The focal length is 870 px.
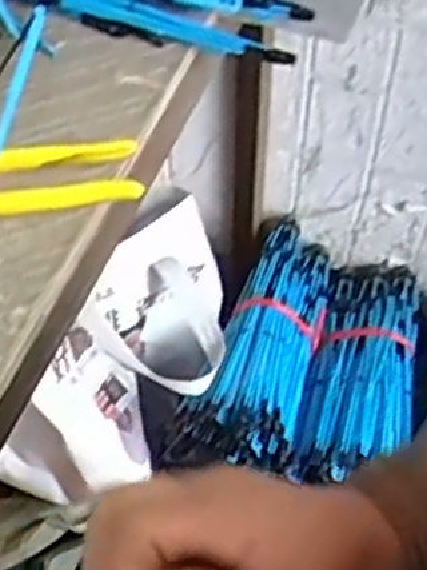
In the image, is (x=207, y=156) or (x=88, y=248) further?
(x=207, y=156)

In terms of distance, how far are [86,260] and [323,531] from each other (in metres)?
0.25

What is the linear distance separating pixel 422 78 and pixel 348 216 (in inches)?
8.02

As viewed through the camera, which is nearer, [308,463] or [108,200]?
[108,200]

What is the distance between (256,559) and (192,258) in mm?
600

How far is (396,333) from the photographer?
3.028ft

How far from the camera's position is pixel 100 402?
2.925 feet

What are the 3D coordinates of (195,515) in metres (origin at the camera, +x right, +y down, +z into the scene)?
(-0.006, 0.079, 0.289)

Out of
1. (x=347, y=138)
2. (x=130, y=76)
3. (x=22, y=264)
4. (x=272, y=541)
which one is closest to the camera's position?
(x=272, y=541)

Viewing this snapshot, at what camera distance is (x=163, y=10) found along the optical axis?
609 millimetres

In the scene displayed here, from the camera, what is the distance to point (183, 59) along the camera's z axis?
1.983 ft

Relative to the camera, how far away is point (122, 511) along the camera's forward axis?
0.980 ft

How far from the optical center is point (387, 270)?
1016 millimetres

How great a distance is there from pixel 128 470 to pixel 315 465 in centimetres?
20.3

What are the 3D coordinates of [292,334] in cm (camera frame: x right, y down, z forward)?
(8.6, 5.4, 92.5)

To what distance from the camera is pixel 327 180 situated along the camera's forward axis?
97.0 cm

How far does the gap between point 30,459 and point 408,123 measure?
0.53 m

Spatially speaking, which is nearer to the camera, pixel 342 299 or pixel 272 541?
pixel 272 541

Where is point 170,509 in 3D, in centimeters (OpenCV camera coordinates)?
(-1.5, 7.7, 29.3)

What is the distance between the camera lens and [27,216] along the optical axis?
50.8 cm

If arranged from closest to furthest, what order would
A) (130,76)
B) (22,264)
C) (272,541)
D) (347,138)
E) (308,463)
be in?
(272,541) < (22,264) < (130,76) < (308,463) < (347,138)

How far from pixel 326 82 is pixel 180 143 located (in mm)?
193

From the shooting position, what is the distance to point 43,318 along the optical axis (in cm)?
46.8
